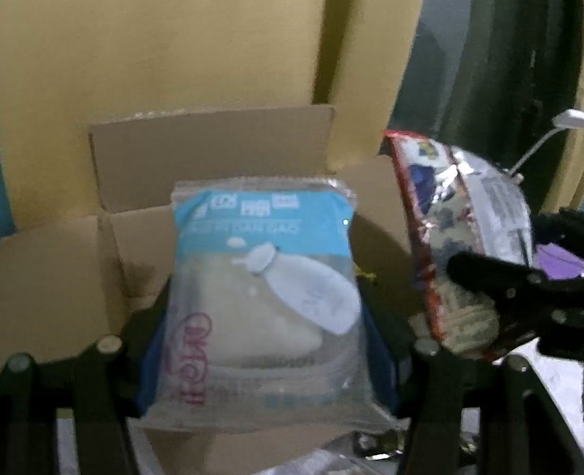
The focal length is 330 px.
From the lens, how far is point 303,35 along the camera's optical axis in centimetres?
29.8

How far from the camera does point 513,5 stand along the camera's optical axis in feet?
1.848

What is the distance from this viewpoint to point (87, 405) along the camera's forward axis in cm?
5.3

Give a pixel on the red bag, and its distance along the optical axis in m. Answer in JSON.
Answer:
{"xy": [464, 230], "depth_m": 0.157}

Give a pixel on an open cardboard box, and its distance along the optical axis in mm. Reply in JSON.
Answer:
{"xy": [55, 283], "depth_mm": 212}

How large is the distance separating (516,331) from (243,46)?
311 millimetres

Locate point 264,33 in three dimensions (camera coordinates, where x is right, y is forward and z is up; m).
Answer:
(-0.024, 0.271, 0.196)

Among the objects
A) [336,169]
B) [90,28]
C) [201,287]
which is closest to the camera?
[201,287]

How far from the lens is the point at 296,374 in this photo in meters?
0.085

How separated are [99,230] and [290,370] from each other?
271 millimetres

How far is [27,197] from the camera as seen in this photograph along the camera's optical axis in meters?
0.234

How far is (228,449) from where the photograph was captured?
0.182 meters

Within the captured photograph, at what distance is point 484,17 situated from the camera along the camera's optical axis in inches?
24.64

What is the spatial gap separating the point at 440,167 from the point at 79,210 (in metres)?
0.317

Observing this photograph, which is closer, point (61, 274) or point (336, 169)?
point (61, 274)

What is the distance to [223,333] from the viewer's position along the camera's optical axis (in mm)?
89

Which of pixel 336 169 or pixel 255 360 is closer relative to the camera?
pixel 255 360

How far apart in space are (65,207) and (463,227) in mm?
332

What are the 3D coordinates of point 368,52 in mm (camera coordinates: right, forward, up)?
(89, 313, 201)
